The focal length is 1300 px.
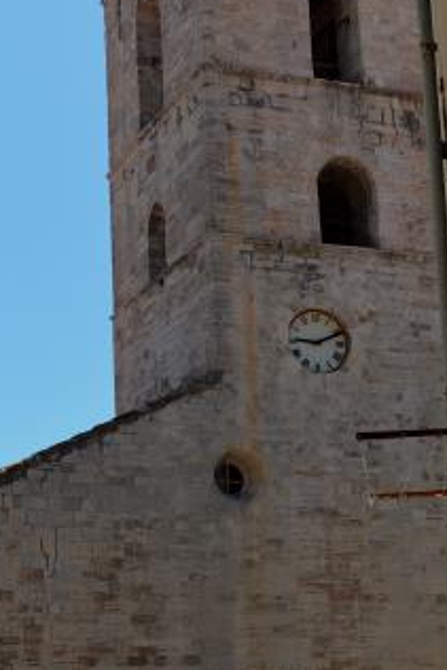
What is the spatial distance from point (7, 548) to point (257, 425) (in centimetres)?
395

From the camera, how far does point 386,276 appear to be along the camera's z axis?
19.6 metres

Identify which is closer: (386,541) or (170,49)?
(386,541)

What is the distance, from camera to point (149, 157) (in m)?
21.5

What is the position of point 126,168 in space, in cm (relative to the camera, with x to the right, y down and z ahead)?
(-169, -289, 2261)

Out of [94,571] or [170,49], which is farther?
[170,49]

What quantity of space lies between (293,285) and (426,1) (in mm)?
12471

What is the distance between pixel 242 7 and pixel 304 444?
7.04m

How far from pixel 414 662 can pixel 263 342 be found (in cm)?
482

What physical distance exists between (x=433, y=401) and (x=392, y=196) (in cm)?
329

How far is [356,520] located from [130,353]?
5.26 meters

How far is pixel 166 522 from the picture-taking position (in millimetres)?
16909

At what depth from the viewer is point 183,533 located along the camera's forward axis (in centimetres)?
1698

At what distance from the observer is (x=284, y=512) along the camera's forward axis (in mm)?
17699

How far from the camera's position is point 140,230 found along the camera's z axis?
70.8 ft

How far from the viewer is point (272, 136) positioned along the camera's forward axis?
64.8 ft

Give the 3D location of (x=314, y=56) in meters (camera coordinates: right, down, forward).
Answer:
(1.55, -4.76, 22.36)

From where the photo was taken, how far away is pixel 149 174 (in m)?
21.4

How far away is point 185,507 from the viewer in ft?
56.1

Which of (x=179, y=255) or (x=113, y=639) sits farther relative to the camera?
(x=179, y=255)

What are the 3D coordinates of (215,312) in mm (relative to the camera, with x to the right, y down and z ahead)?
(-121, -314, 18380)
